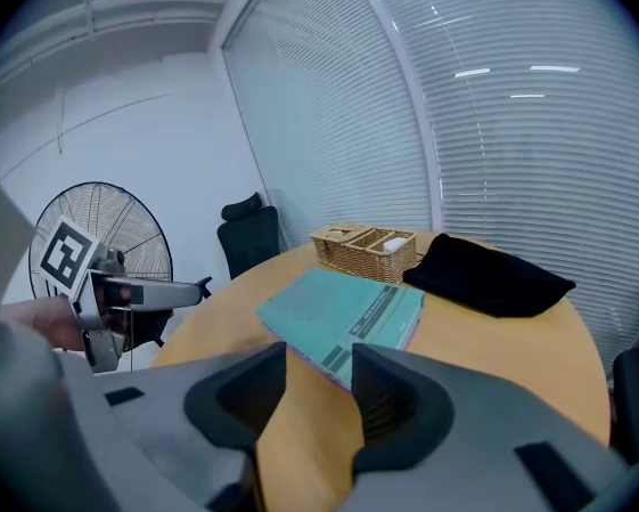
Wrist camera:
Taking depth into account, the point at (x=242, y=358) and the point at (x=248, y=201) are 1294mm apart.
From where the picture was taken, the point at (x=313, y=159) is about 792mm away.
The range from the camera to the point at (x=333, y=220) is 905mm.
The distance between the lens and the point at (x=450, y=214) is 505mm.
The point at (x=242, y=358) is at a depth of 69mm.
Depth-wise, of the point at (x=210, y=116) and the point at (x=352, y=112), the nearer is the point at (x=352, y=112).
The direct distance between the point at (x=352, y=112) and the point at (x=450, y=214) works out to 539mm.
The vector from the point at (x=313, y=159) to the point at (x=210, y=116) has a length of 931mm.
